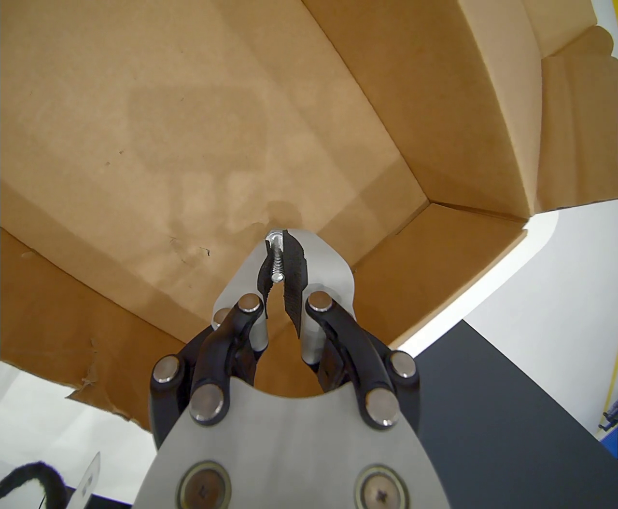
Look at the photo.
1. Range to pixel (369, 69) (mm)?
Roughly 114 mm.
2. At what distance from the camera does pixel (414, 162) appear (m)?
Around 0.145 m.
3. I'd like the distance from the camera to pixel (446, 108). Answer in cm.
Depth: 9.8 cm.
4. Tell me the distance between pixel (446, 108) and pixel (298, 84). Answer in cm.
Somewhere around 7.6 cm.
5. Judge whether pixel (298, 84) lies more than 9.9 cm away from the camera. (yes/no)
Yes.
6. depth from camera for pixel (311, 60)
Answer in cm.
The depth is 12.1 cm.
